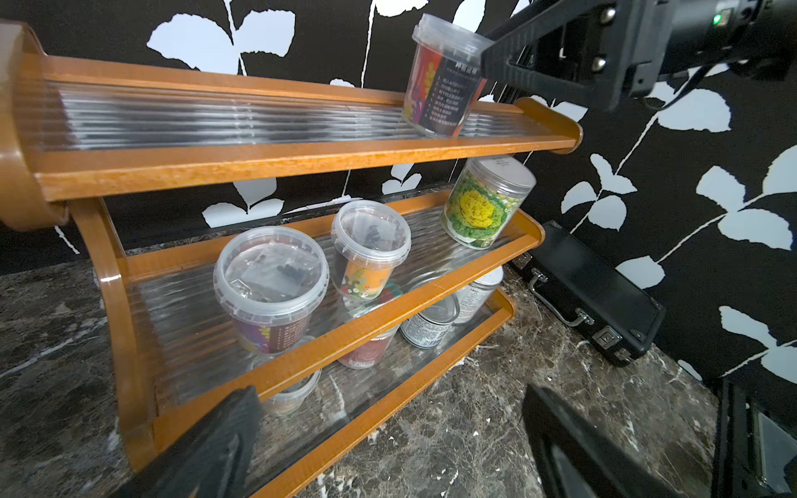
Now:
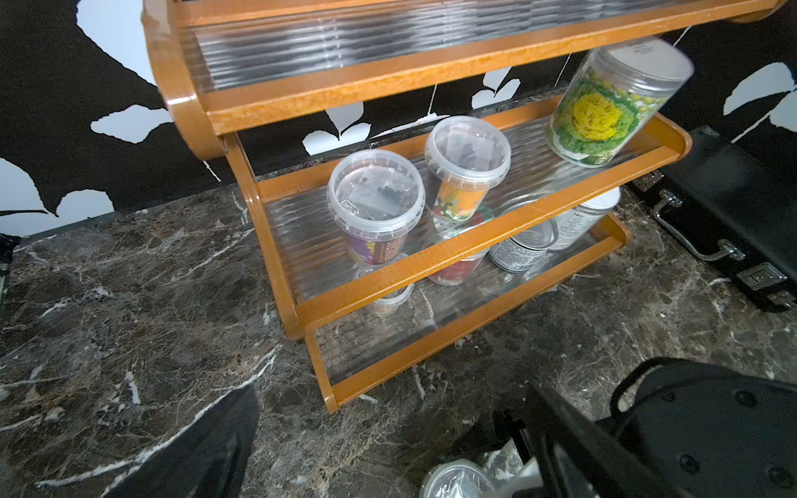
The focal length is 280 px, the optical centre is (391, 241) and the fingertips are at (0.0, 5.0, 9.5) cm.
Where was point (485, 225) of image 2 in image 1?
[393, 302]
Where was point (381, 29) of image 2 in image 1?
[296, 118]
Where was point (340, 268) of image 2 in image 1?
[232, 358]
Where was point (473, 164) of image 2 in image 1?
[377, 245]
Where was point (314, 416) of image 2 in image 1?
out of view
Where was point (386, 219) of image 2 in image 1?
[284, 300]
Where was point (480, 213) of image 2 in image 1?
[388, 290]
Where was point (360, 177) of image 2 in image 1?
[258, 254]
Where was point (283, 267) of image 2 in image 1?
[145, 365]
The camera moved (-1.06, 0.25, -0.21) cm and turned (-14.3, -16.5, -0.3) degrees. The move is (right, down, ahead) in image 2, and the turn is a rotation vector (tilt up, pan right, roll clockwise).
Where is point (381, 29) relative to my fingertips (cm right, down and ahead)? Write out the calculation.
Same point in image 1: (296, 118)
Lens distortion: small
With the camera's turn undone = (296, 118) rotated by (14.3, 16.5, 0.3) degrees = (374, 32)
Disparity in x = 374 - 381 = -7 px, too small to triangulate
Estimated depth ≈ 17.0 cm
Right of the camera ≈ -0.6 cm
Down from the camera ≈ -12.1 cm
Offset = (right, down, depth) - fingertips = (-0.6, -12.1, 17.0) - (0.0, 5.0, 9.5) = (-0.6, -17.1, 7.5) cm
If I closed now, would that point be between the fingertips? no
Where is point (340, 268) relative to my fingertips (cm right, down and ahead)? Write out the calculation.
Same point in image 1: (232, 358)
Lens distortion: small, but non-square pixels can throw off triangulation
Estimated depth ≈ 23.3 cm
Right of the camera ≈ -4.2 cm
Down from the camera ≈ 2.1 cm
Offset = (right, down, depth) - fingertips = (-4.2, 2.1, 23.3) - (0.0, 5.0, 9.5) = (-4.2, -2.9, 13.8) cm
If I closed now, would that point be between the fingertips? no
